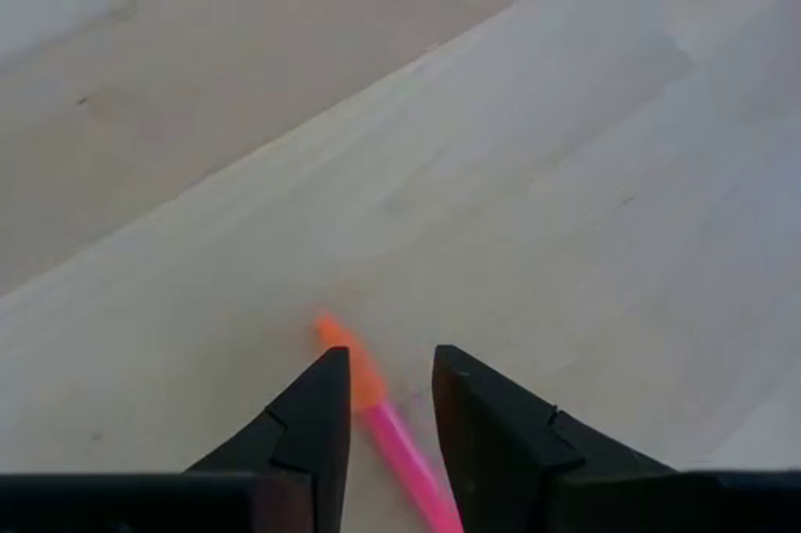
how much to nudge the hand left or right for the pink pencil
left 3 millimeters
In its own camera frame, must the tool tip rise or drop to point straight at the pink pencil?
down
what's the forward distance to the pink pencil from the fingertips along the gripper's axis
about 11 millimeters
